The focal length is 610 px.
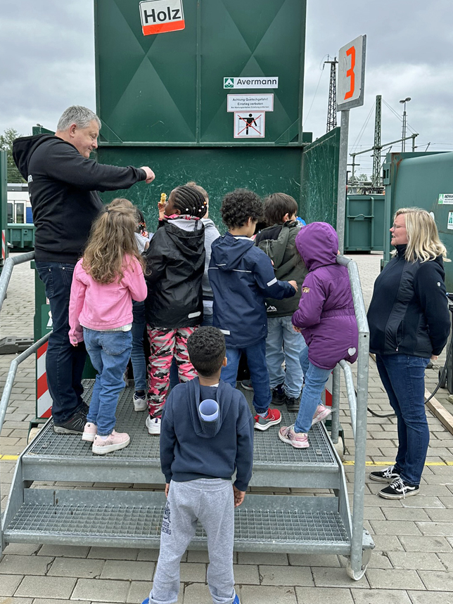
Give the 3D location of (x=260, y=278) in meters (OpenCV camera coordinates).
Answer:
(0.19, -0.13, 3.45)

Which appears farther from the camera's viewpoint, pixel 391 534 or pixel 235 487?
pixel 391 534

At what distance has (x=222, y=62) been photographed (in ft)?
16.9

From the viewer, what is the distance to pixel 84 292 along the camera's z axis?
328cm

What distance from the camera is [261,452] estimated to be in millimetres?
3422

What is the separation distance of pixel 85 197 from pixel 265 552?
2.11 m

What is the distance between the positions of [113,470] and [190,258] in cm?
124

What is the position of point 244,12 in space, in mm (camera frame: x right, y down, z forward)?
(149, -2417, 5076)

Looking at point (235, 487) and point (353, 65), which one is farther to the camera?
point (353, 65)

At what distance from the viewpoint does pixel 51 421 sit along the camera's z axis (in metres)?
3.76

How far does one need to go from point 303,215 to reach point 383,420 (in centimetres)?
194

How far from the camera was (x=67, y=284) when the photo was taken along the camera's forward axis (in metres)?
3.46

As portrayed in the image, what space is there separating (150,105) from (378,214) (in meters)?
11.2

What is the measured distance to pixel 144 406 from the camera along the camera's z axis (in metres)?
4.10

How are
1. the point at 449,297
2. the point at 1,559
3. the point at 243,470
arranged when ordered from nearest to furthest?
the point at 243,470 < the point at 1,559 < the point at 449,297

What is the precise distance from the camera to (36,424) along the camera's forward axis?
4407 millimetres

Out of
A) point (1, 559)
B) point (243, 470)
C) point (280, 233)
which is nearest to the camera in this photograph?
point (243, 470)

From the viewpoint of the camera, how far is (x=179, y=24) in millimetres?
5072

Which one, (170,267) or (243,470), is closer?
(243,470)

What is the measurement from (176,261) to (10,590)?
72.4 inches

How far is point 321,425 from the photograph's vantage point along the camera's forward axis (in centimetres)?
384

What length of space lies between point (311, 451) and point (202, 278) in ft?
3.90

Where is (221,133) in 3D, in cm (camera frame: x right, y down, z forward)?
(-4, -144, 523)
